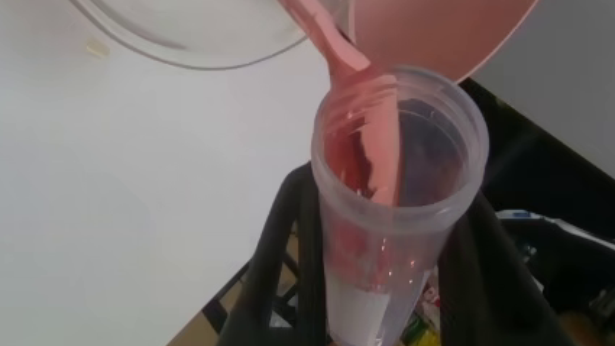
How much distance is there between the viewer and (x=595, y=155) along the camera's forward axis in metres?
0.633

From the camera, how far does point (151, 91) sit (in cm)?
22.8

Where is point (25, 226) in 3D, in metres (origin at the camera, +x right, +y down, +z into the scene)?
(-0.135, 0.026, 0.232)

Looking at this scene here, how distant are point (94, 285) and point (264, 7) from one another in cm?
19.3

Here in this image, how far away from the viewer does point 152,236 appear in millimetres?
296

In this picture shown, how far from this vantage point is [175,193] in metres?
0.283

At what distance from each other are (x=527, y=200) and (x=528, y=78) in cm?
36.6

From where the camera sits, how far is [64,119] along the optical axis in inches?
8.25

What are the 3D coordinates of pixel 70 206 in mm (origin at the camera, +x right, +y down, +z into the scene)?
(-118, 17, 241)

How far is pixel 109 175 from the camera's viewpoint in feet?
0.801

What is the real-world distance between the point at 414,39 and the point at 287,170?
133 millimetres

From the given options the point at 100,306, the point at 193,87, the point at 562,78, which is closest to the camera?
the point at 193,87

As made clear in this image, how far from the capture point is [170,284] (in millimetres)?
342

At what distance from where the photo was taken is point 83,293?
289 mm

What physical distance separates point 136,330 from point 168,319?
26 mm

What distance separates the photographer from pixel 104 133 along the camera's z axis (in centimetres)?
22.7

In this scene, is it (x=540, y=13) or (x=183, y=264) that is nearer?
(x=183, y=264)

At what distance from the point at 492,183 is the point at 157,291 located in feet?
2.425

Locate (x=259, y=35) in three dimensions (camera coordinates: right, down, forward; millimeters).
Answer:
(-24, -70, 247)

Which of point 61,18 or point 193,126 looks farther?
point 193,126

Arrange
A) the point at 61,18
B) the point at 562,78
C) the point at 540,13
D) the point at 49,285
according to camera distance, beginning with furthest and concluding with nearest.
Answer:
1. the point at 562,78
2. the point at 540,13
3. the point at 49,285
4. the point at 61,18

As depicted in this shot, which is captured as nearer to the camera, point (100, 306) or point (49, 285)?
point (49, 285)

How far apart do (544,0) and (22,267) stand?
18.91 inches
